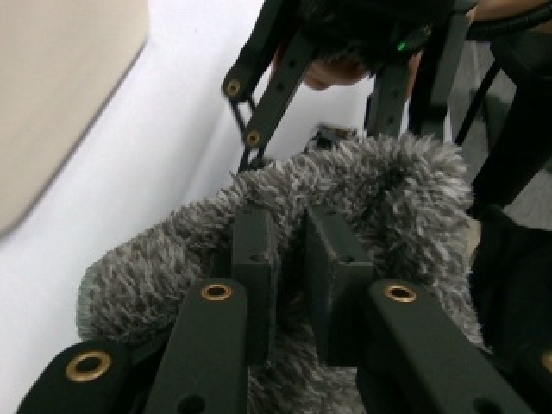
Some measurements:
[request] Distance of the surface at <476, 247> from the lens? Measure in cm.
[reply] 40.7 centimetres
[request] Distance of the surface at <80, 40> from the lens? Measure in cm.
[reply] 22.6 centimetres
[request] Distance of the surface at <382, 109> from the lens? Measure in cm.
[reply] 15.1 centimetres
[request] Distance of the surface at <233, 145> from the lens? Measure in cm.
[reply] 28.7 centimetres
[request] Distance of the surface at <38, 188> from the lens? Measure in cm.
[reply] 23.4 centimetres
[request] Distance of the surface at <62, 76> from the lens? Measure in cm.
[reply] 22.0 centimetres
